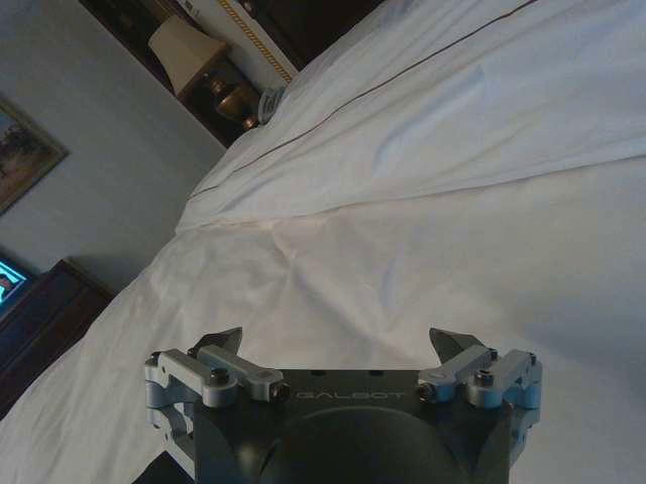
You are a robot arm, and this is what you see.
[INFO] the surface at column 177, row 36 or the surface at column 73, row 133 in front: surface at column 177, row 36
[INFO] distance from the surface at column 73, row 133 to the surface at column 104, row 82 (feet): 1.6
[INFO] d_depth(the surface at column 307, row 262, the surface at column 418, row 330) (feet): 0.6
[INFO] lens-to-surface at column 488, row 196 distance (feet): 1.1
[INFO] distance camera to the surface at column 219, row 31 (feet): 7.2
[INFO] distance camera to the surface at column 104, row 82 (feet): 10.1
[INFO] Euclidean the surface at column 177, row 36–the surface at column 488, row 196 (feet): 7.2
